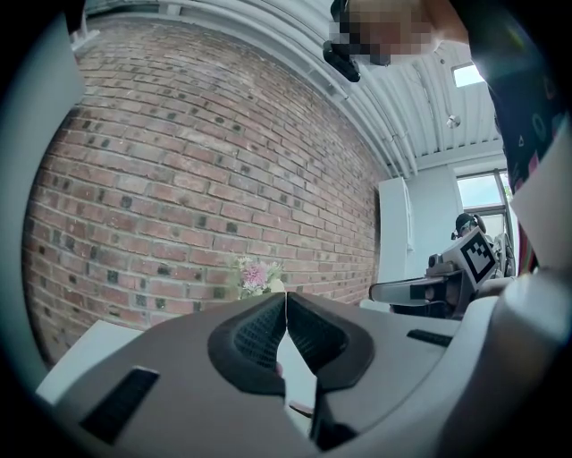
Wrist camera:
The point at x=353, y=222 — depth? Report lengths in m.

Approx. 0.986 meters

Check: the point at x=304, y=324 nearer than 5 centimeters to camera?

Nope

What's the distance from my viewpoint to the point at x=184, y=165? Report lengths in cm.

Approx. 38.4 centimeters

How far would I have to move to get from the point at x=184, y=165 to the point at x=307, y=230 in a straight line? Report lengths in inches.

Approx. 23.5 inches

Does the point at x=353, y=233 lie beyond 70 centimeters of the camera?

Yep

